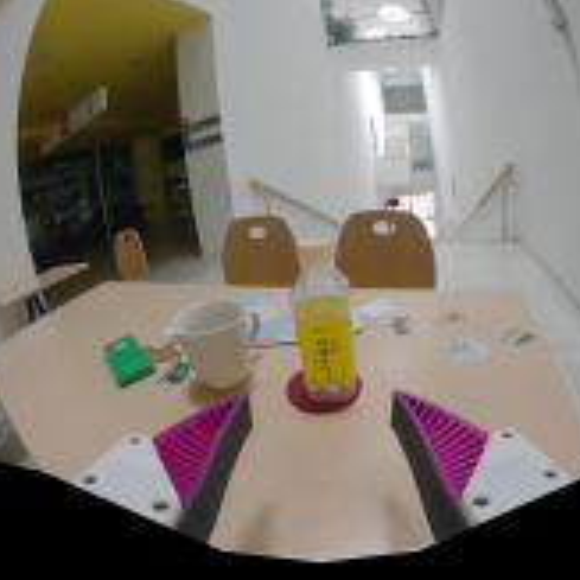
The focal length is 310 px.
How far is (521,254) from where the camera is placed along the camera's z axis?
273.6 cm

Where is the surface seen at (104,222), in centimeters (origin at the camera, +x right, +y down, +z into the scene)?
(-450.4, -156.3, 640.6)

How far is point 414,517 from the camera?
17.9cm

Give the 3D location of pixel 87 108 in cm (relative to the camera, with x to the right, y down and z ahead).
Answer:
(-283.5, -237.4, 292.9)

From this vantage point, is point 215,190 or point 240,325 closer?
point 240,325

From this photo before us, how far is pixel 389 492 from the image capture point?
20.9 cm

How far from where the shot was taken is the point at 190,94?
3205 mm

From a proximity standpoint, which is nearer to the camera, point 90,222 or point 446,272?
point 446,272

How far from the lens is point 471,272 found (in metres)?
2.616

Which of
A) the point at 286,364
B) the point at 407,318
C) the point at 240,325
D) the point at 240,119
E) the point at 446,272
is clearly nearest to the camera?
the point at 240,325

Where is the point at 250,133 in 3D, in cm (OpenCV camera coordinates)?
(-54.7, -201.7, 366.8)

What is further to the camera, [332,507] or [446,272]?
[446,272]

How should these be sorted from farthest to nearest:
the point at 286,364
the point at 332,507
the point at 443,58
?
the point at 443,58, the point at 286,364, the point at 332,507

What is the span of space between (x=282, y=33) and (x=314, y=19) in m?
1.420

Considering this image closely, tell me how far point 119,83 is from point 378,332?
18.712 feet

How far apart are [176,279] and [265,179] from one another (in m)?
1.776

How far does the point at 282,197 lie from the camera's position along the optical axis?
4380 mm

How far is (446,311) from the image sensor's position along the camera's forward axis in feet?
1.556

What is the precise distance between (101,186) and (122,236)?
572.0 centimetres

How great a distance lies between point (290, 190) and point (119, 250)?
3.125 meters

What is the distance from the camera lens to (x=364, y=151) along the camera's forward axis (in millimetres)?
6512

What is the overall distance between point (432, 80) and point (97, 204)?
26.110 ft

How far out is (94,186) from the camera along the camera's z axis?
19.755 feet
